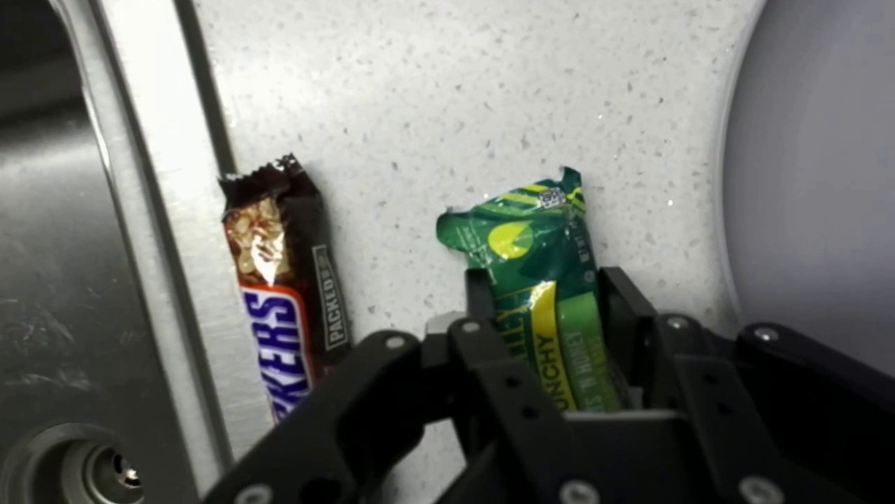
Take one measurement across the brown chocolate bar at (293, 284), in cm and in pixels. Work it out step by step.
True size ~ 3.1 cm
Edge pixels: (243, 297), (335, 274)
Size in the image = sqrt((335 - 243)**2 + (297 - 274)**2) = 95 px
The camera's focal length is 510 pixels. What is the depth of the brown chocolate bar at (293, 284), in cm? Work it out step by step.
Depth = focal length * true size / size in the image = 510 * 3.1 / 95 = 16.6 cm
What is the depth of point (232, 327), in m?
0.194
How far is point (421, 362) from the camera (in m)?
0.121
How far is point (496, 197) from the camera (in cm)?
18.6
